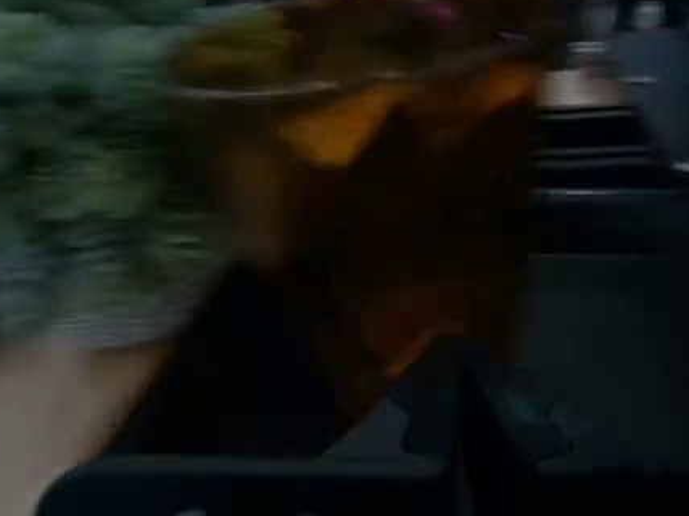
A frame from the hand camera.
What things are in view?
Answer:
There is a mottled green mass, a dark amber-brown translucent-looking object, a black striped item, and dark shapes along the bottom edge.
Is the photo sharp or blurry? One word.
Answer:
Blurry
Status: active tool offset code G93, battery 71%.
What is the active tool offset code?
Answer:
The active tool offset code is G93.
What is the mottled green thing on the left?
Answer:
It looks like leafy greenery, but it's too blurred to be sure.
Is the gap between the camera and the spot @ (x=10, y=139) smaller than 0.1 meters? Yes or no?
Answer:
No.
